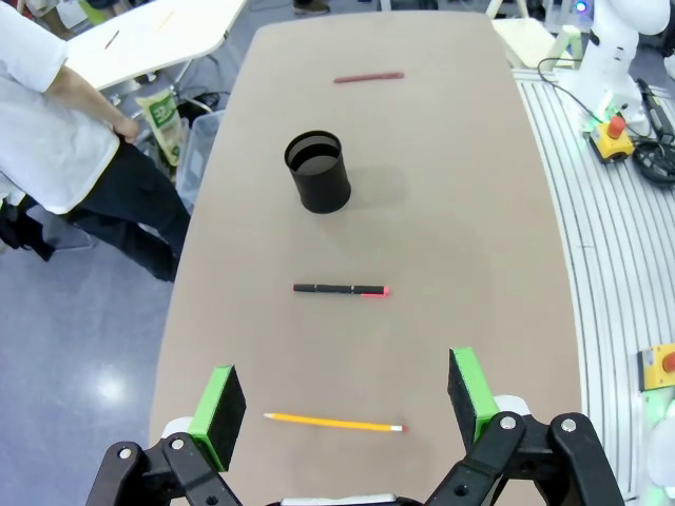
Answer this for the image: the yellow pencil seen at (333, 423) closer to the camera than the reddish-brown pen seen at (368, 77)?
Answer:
yes
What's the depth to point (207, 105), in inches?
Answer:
Point (207, 105) sits about 83 inches away.
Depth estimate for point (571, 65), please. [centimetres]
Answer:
Around 86 centimetres.
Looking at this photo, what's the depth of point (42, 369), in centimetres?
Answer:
Looks like 163 centimetres.
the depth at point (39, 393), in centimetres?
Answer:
Depth: 157 centimetres.
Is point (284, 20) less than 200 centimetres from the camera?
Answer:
no
